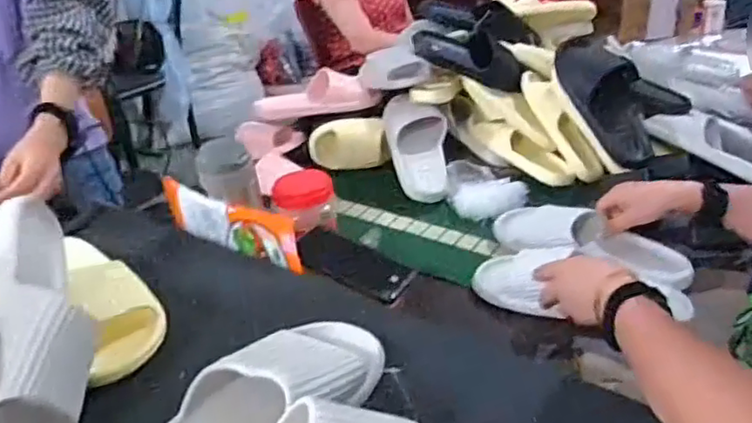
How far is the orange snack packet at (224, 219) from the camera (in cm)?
80.1
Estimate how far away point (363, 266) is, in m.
0.789
